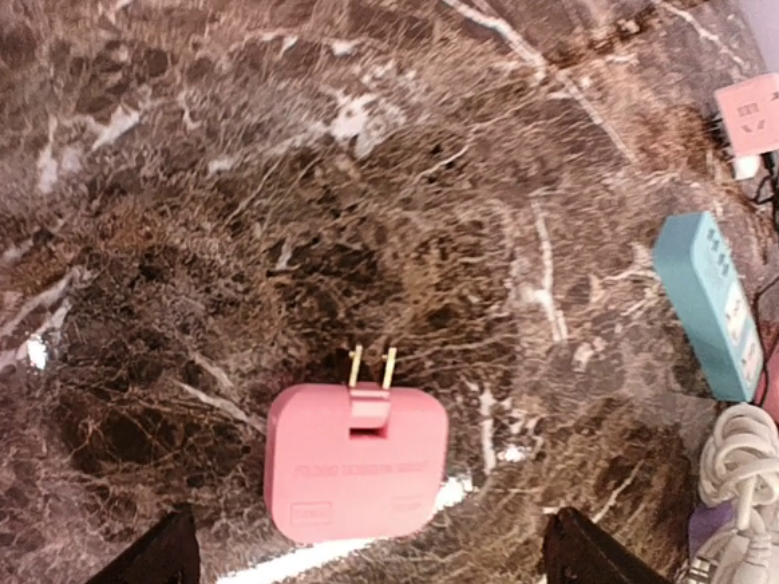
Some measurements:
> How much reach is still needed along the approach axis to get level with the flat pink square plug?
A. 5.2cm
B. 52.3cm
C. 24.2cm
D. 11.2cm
A
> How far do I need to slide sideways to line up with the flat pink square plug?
Left: 0.7cm
